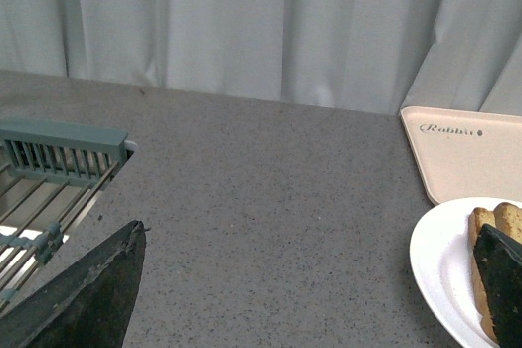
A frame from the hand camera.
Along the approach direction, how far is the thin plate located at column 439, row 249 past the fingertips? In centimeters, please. 21 cm.
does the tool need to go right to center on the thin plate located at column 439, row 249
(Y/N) Y.
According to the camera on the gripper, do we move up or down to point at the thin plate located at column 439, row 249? Down.
